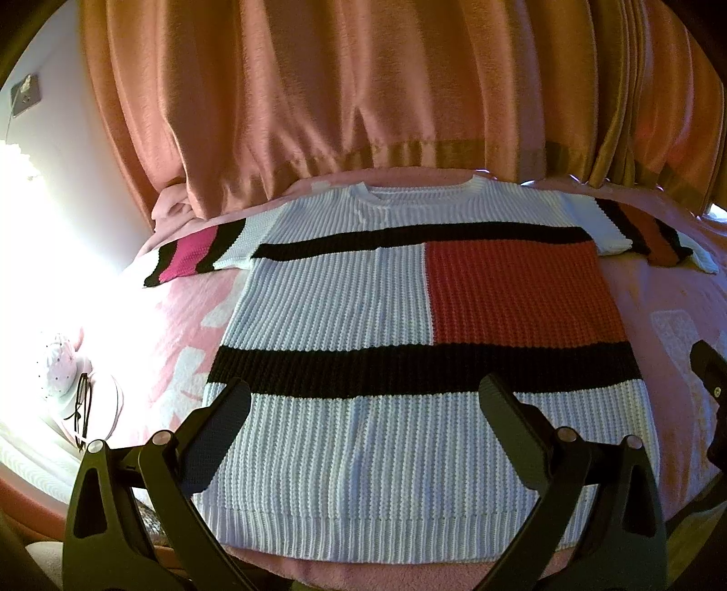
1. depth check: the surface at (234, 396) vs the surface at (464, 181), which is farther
The surface at (464, 181).
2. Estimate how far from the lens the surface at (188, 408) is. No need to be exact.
22 cm.
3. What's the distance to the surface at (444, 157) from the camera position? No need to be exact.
48 cm.
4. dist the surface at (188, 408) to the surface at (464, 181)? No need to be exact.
54 cm.
